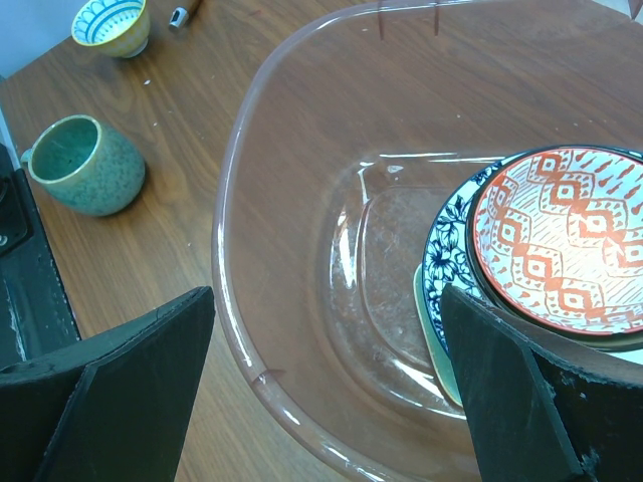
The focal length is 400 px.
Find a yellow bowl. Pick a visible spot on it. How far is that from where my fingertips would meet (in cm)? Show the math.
Where the fingertips would meet: pixel (325, 294), depth: about 14.9 cm
Yellow bowl: pixel (113, 27), depth: about 58.9 cm
Ahead = object depth - fingertip depth = 58.9 - 14.9 = 44.0 cm
Right of the fingertips: about -32.6 cm
Down from the fingertips: about -35.0 cm
Total distance = sqrt(ahead^2 + right^2 + down^2) = sqrt(44.0^2 + (-32.6)^2 + (-35.0)^2) = 65.0 cm
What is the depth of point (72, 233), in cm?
49.3
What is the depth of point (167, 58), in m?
0.582
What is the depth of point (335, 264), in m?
0.397
